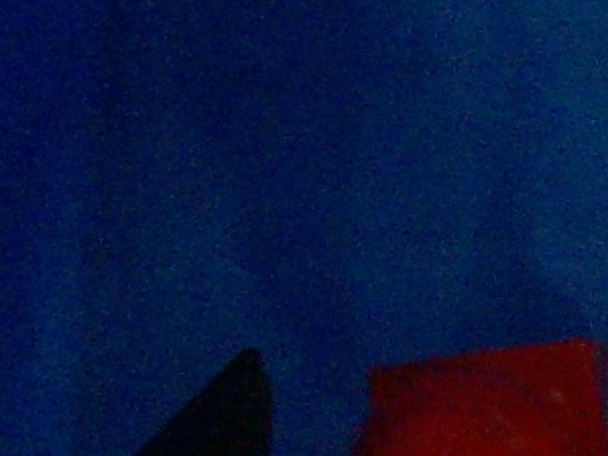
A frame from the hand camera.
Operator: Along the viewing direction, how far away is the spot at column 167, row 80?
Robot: Roughly 20.3 centimetres.
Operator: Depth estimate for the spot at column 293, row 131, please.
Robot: Looks like 18.9 centimetres.
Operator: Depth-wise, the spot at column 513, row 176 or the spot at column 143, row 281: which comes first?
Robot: Closer: the spot at column 513, row 176
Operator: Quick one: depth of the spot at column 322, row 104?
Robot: The spot at column 322, row 104 sits about 18.7 centimetres away.
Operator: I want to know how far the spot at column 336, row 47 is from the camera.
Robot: The depth is 18.9 centimetres.
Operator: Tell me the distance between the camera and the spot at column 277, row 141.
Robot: That's 19.0 centimetres.
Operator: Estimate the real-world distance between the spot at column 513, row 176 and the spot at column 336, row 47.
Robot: Around 5.3 centimetres.
